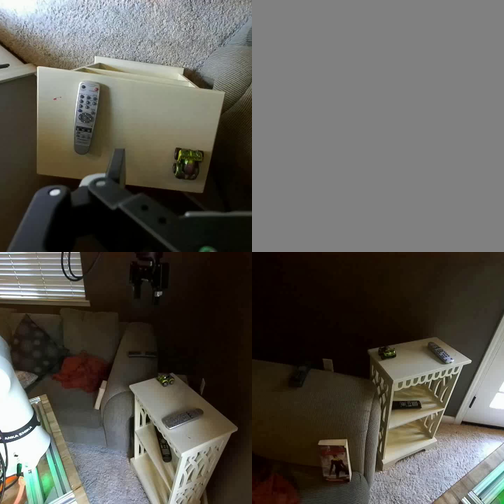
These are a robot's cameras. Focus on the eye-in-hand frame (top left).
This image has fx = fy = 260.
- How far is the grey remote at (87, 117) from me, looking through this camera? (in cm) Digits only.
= 57.7
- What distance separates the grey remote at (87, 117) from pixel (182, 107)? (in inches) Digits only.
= 8.5
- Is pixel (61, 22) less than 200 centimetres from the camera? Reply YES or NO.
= YES
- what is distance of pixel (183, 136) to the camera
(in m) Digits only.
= 0.598
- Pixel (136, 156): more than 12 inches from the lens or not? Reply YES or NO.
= YES
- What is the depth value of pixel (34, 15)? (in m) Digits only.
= 1.287
